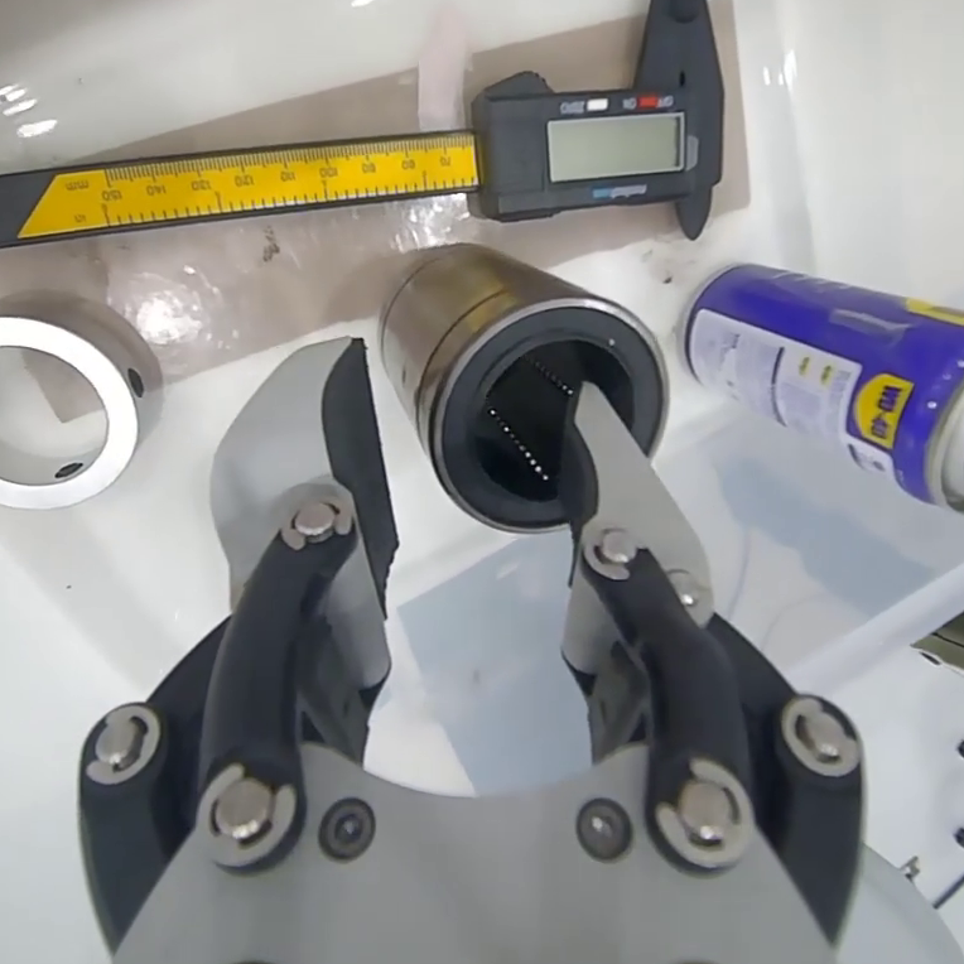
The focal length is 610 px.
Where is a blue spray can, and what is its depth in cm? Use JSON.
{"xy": [962, 409], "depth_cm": 12.1}
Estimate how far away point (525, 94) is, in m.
0.150
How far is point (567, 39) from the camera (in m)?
0.164
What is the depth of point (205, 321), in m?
0.160
